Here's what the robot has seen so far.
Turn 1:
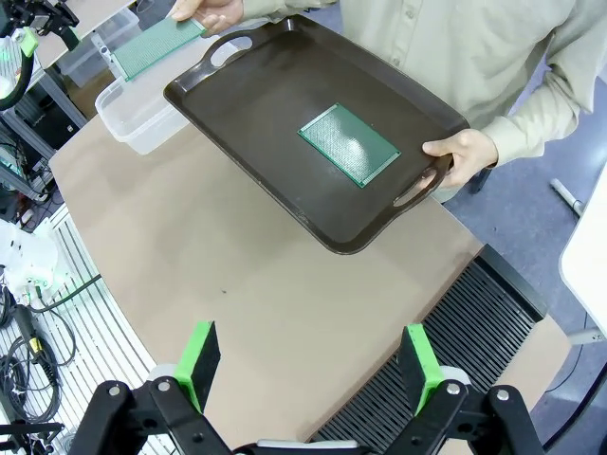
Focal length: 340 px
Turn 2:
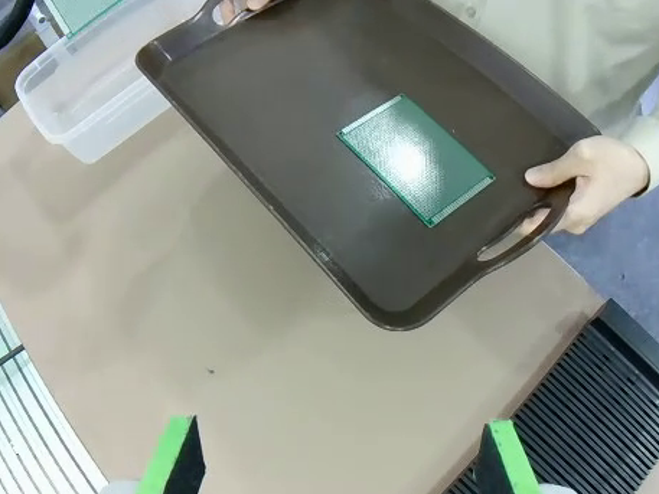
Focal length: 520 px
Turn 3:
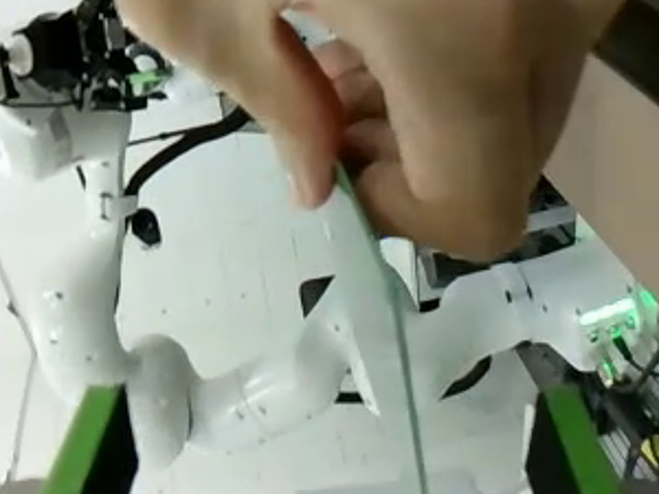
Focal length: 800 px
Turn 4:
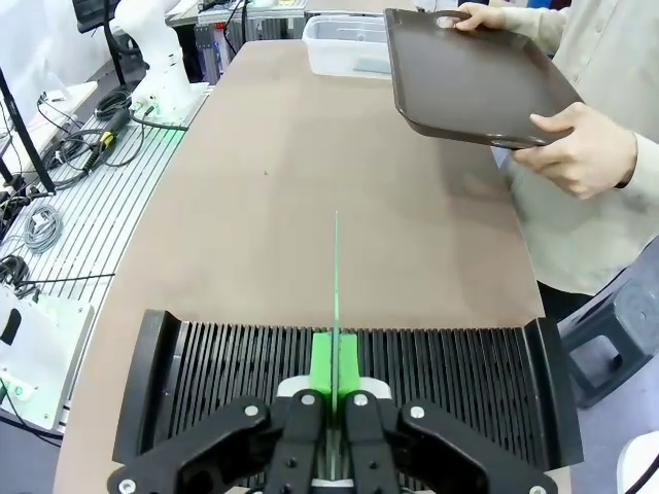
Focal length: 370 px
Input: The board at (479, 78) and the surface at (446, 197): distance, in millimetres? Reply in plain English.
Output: Going straight from the board at (479, 78) to the surface at (446, 197) covers 198mm.
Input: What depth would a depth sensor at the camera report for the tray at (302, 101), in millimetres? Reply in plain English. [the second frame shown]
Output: The camera is separated from the tray at (302, 101) by 504mm.
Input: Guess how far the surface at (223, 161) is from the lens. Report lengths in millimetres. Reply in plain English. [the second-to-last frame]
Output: The camera sees the surface at (223, 161) at a depth of 3390mm.
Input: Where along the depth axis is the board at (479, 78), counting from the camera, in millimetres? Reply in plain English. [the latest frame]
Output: The board at (479, 78) appears at a camera distance of 439mm.
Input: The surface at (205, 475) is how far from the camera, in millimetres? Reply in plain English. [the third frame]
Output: The surface at (205, 475) is at a depth of 3153mm.
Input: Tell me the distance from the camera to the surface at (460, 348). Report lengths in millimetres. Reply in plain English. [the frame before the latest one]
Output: The surface at (460, 348) sits 963mm from the camera.
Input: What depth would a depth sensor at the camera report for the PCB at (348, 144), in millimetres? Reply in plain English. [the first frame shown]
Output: The distance from the camera to the PCB at (348, 144) comes out to 448mm.
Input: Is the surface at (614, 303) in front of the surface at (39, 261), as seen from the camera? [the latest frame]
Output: no
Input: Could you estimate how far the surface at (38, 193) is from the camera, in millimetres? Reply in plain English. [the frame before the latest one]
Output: Looking through the camera, the surface at (38, 193) is about 3339mm away.
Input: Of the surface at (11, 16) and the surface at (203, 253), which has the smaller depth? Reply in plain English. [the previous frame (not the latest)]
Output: Between the surface at (203, 253) and the surface at (11, 16), the nearer to the camera turns out to be the surface at (11, 16).
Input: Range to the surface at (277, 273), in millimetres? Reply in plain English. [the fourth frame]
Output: The distance between the lens and the surface at (277, 273) is 475mm.
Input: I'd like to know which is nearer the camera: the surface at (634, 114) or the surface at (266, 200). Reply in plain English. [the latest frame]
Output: Comparing the surface at (634, 114) and the surface at (266, 200), the smaller distance from the camera belongs to the surface at (634, 114).
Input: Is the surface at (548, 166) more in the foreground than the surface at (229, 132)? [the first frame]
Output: no
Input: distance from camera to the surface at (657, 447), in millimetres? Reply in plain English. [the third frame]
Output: Looking through the camera, the surface at (657, 447) is about 945mm away.
